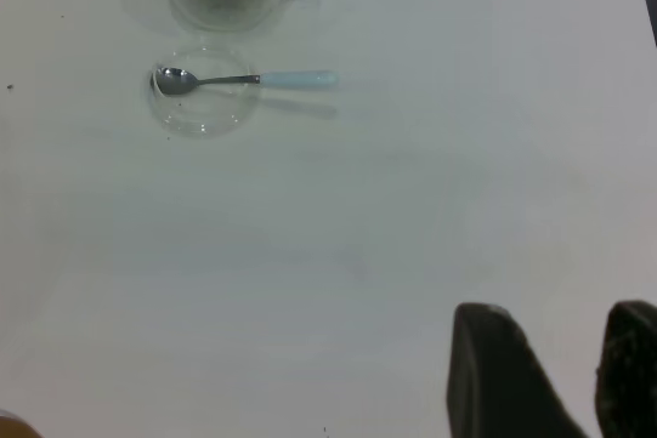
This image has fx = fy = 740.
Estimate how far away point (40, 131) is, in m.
0.550
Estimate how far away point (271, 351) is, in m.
0.469
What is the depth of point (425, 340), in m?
0.474
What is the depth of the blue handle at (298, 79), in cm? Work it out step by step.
True size ≈ 6.1 cm
Endpoints: (260, 81), (338, 78)
Size in the image = √((338 − 260)² + (81 − 78)²) = 78 px
Depth = focal length × true size / size in the image = 740 × 6.1 / 78 = 57.9 cm
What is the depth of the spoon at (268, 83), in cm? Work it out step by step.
True size ≈ 14.2 cm
Endpoints: (151, 80), (333, 85)
Size in the image = √((333 − 151)² + (85 − 80)²) = 182 px
Depth = focal length × true size / size in the image = 740 × 14.2 / 182 = 57.7 cm
